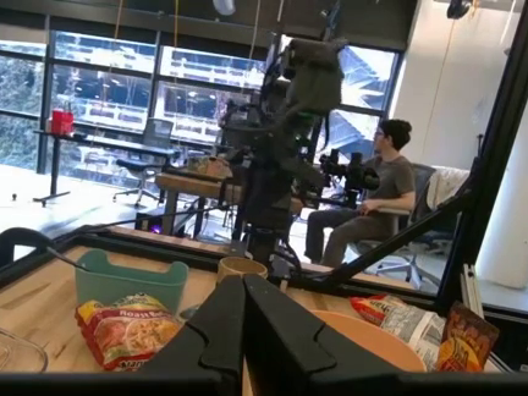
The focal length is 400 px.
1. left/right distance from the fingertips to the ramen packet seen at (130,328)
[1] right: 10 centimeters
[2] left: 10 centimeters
2
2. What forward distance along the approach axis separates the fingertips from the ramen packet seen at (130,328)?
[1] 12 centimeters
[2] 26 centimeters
2
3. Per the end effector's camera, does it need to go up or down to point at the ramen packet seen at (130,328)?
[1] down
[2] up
1
